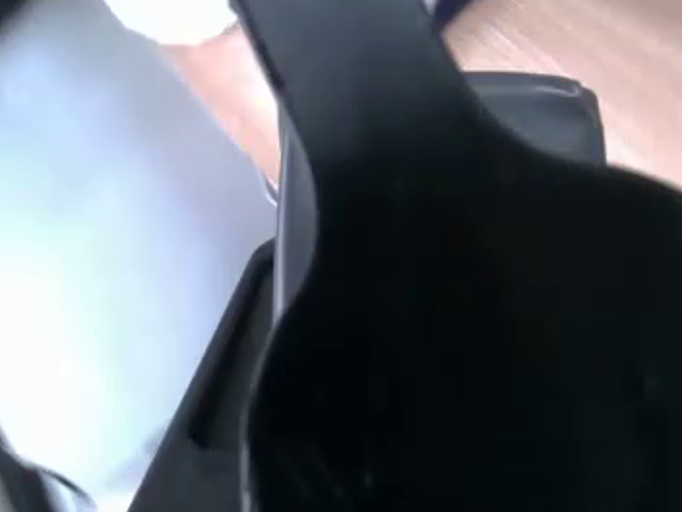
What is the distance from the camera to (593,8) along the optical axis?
1.551 ft

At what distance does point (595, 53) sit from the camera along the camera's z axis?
454 millimetres

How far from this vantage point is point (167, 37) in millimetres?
606

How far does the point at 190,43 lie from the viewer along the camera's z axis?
607mm

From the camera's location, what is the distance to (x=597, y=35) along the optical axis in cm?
46.0

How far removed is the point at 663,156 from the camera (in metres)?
0.40

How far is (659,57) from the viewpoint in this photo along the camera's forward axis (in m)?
0.43

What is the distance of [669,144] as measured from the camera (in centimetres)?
40.3
